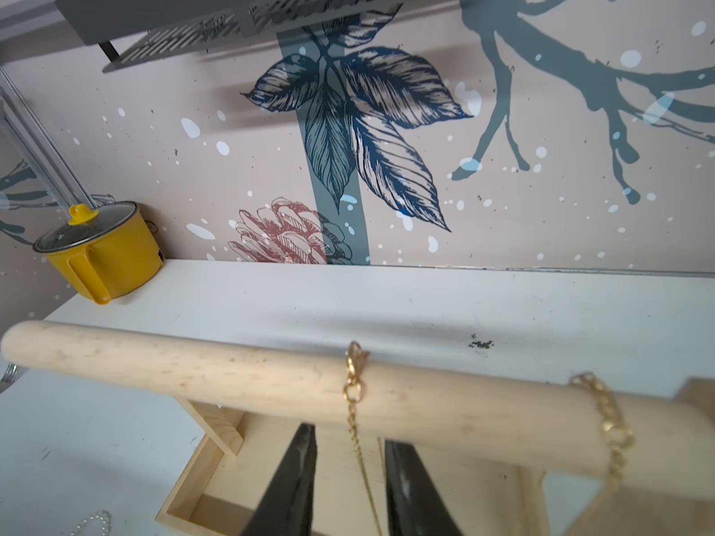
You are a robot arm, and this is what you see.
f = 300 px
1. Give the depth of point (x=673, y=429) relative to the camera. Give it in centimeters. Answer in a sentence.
Measured from the camera, point (x=673, y=429) is 6.3 cm away.
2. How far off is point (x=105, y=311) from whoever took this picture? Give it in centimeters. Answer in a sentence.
Point (x=105, y=311) sits 54.3 cm from the camera.
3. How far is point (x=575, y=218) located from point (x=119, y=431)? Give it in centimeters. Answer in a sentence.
The direct distance between point (x=575, y=218) and point (x=119, y=431) works out to 65.7 cm.
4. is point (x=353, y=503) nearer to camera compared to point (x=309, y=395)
nope
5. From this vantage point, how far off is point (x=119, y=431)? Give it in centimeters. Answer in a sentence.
Point (x=119, y=431) has a depth from the camera of 35.7 cm.
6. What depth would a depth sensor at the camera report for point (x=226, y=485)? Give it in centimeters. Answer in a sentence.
Point (x=226, y=485) is at a depth of 29.4 cm.
